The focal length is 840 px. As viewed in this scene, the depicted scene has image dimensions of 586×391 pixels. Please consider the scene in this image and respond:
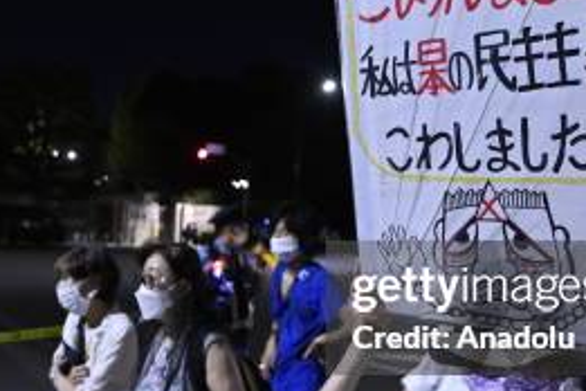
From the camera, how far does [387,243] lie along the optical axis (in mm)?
2395

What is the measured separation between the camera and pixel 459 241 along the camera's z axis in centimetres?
229

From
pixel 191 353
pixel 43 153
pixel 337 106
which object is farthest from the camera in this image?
pixel 43 153

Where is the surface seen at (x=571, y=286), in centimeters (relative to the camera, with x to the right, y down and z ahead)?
(67, 22, 215)

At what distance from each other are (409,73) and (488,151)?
316 mm

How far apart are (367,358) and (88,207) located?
53019 mm

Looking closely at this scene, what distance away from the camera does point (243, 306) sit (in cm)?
1041

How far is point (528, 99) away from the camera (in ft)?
7.32

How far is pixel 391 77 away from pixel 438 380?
0.96 m

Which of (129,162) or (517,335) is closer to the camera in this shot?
(517,335)

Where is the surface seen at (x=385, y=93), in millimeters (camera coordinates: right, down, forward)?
(255, -288, 2400)

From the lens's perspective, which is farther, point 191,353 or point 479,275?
point 191,353

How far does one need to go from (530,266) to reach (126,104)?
4862 centimetres

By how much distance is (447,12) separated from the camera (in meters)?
2.37

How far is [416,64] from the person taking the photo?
2382 millimetres

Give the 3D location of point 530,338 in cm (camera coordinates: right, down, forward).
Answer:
(58, 35, 217)

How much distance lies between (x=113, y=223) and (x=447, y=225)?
162ft

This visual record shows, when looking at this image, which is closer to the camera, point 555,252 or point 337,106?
point 555,252

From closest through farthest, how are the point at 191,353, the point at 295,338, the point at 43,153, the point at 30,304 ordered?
the point at 191,353, the point at 295,338, the point at 30,304, the point at 43,153

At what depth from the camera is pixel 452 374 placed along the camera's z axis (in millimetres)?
2537

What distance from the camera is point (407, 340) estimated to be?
2255mm

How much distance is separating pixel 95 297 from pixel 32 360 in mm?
6636

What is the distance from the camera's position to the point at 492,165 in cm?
225
